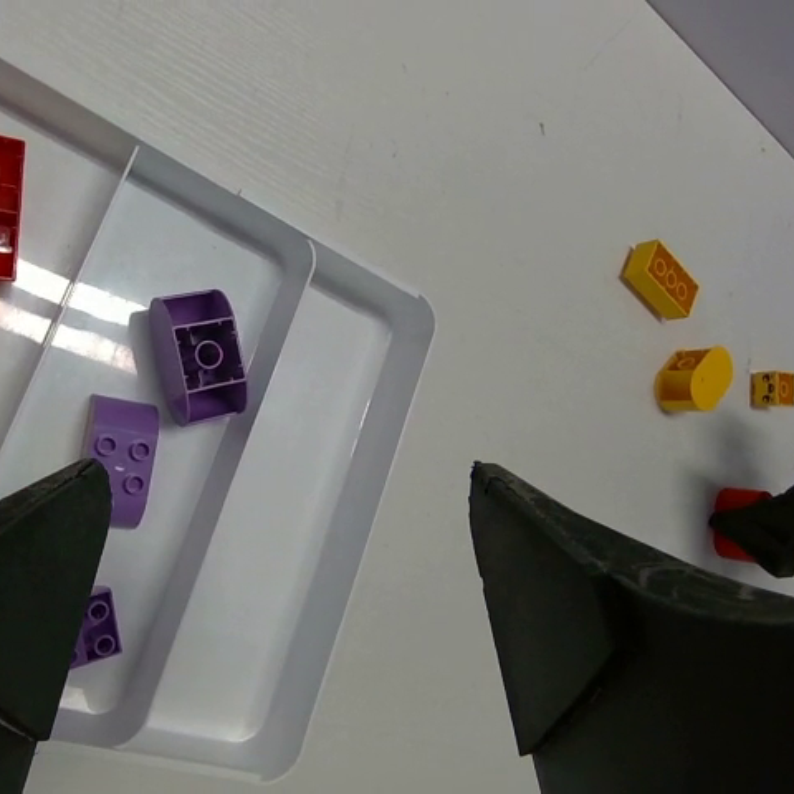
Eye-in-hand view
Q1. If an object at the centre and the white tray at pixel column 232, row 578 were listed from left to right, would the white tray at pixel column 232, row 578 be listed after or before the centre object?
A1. before

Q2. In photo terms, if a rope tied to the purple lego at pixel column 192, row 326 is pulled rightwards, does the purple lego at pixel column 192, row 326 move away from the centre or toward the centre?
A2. toward the centre

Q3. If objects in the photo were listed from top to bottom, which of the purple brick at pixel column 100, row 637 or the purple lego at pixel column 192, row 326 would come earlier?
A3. the purple lego

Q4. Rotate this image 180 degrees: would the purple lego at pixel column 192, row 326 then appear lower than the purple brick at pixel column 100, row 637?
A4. yes

